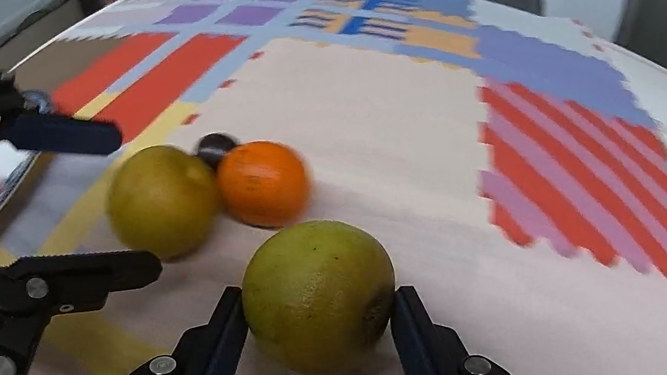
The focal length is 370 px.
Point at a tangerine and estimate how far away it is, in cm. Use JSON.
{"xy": [261, 176], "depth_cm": 14.6}
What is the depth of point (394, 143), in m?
0.216
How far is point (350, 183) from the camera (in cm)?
19.3
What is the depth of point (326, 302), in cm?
8.7
